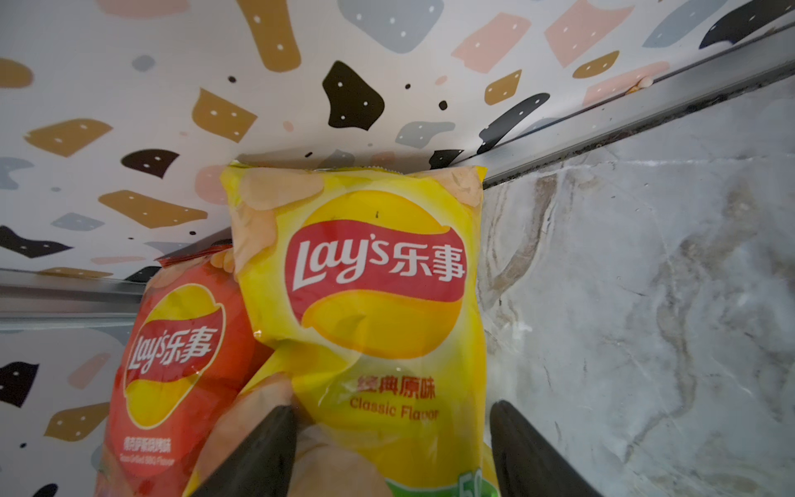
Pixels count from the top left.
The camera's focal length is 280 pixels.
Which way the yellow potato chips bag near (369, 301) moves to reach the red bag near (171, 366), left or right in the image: left.
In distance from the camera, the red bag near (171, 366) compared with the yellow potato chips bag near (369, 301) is farther.
